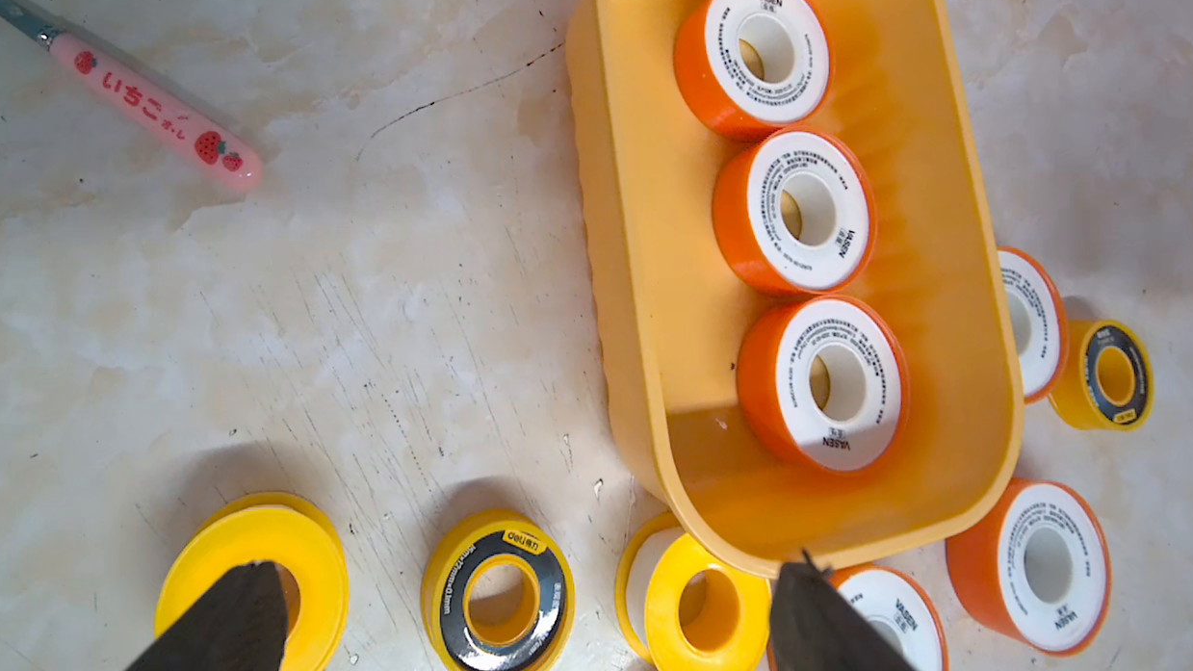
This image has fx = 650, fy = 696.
how wide is the orange-white tape roll located at [790, 208], more than 5 inches?
A: No B: Yes
A
Compute the depth of the orange-white tape roll located at [790, 208] in camera coordinates.
A: 12.0 inches B: 52.0 inches C: 25.0 inches D: 5.8 inches
A
